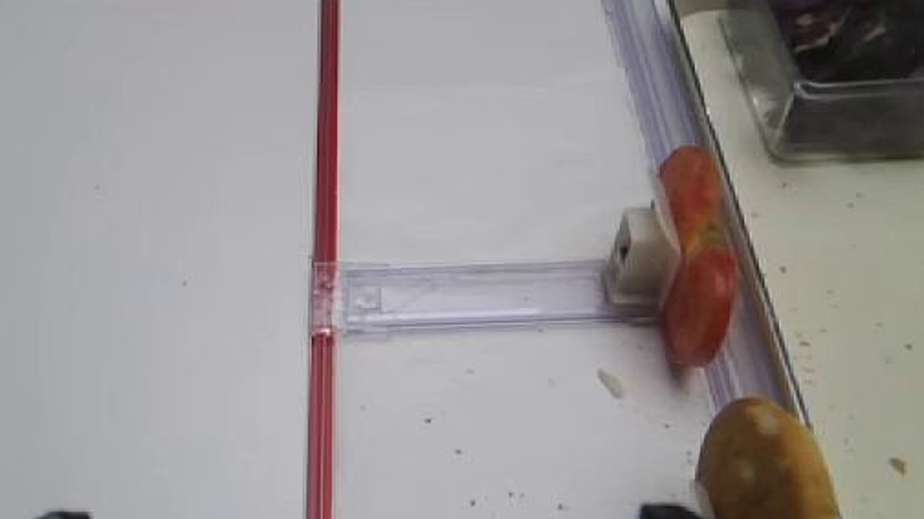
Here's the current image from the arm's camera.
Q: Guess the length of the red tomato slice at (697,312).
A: approx. 49 millimetres
